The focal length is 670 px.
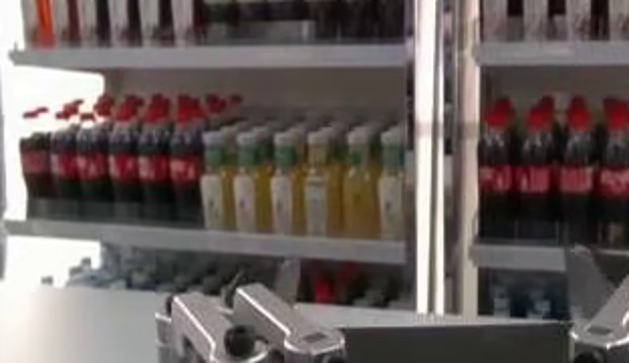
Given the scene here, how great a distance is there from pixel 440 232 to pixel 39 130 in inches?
35.53

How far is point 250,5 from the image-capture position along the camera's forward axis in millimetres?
1323

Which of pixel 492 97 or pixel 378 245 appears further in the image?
pixel 492 97

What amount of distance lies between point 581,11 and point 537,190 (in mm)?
323

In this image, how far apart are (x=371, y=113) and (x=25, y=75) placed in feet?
4.265

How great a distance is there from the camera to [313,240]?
4.179ft

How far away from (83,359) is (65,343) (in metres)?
0.048

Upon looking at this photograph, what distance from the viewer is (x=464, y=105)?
1.123 m

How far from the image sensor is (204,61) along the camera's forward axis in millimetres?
1344

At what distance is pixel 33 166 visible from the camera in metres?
1.516

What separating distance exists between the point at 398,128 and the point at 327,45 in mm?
205

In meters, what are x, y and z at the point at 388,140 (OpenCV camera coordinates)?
(0.138, -0.077, 1.231)

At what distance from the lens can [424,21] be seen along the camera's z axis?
3.426 ft

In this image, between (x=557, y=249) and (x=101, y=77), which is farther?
(x=101, y=77)

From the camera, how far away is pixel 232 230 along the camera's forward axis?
4.436 ft

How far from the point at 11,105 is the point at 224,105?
3.678 feet

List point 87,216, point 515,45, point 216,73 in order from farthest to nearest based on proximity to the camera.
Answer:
point 216,73
point 87,216
point 515,45

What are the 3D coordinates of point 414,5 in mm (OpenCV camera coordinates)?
(160, -283, 1045)

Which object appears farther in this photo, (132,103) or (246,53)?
(132,103)

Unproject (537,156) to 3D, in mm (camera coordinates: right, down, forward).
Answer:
(389, -43, 1125)

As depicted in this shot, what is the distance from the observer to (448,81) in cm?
109.1

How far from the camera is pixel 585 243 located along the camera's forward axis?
3.682 feet

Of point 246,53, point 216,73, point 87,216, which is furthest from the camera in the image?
point 216,73
